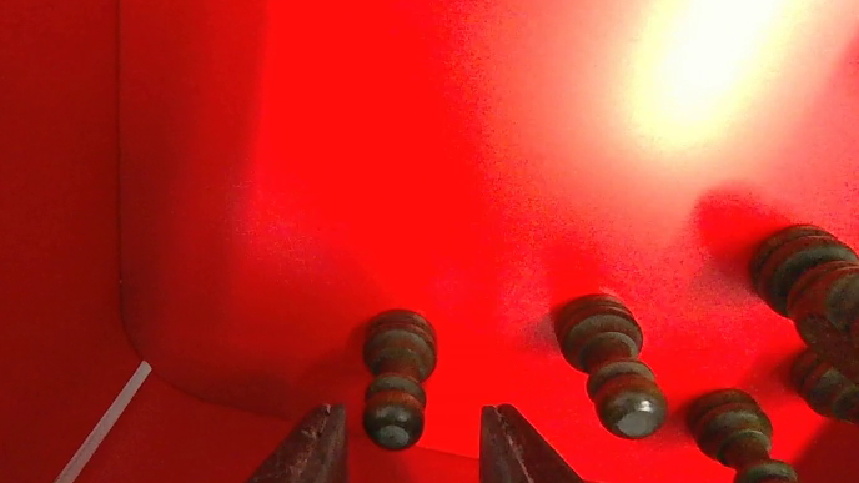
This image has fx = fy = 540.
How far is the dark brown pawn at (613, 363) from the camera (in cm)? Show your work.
Real size ≈ 2.9 cm
Edges: (577, 298), (651, 433)
Size in pixels = √((651 - 577)² + (433 - 298)²) = 154 px
Depth = focal length · real size / size in pixels = 540 · 2.9 / 154 = 10.2 cm
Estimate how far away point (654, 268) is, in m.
0.107
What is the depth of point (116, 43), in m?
0.092
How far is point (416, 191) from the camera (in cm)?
10.2
